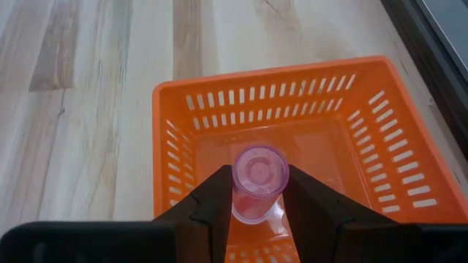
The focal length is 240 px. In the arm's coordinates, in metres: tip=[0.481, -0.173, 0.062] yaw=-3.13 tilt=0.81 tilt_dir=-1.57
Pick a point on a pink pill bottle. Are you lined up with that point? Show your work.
Pink pill bottle: at (257, 181)
Going straight down, the gripper lands at: (257, 172)
Offset right in the image ≈ -0.001 m
Offset up in the image ≈ -0.007 m
Image right, in the arm's axes = (cos(yaw), sin(yaw)) = (cos(-3.13), sin(-3.13)) = (-1.000, -0.012)
Image up, in the arm's axes = (-sin(yaw), cos(yaw)) = (0.012, -1.000)
Move = offset right · image right + offset up · image up = -0.001 · (-1.000, -0.012) + (-0.007) · (0.012, -1.000) = (0.001, 0.007) m
New position = tip + move = (0.481, -0.173) + (0.001, 0.007) = (0.482, -0.166) m
Length of the move = √(0.001² + 0.007²) = 0.007 m
Lined up (within 0.02 m)? 0.007 < 0.02, so yes
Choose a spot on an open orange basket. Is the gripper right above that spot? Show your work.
Open orange basket: at (380, 125)
Going straight down, the gripper lands at: (257, 172)
Offset right in the image ≈ 0.090 m
Offset up in the image ≈ 0.044 m
Image right, in the arm's axes = (cos(yaw), sin(yaw)) = (cos(-3.13), sin(-3.13)) = (-1.000, -0.012)
Image up, in the arm's axes = (-sin(yaw), cos(yaw)) = (0.012, -1.000)
Move = offset right · image right + offset up · image up = 0.090 · (-1.000, -0.012) + 0.044 · (0.012, -1.000) = (-0.089, -0.045) m
New position = tip + move = (0.481, -0.173) + (-0.089, -0.045) = (0.392, -0.218) m
Length of the move = √((-0.089)² + (-0.045)²) = 0.100 m
Lined up (within 0.02 m)? 0.100 ≥ 0.02, so no
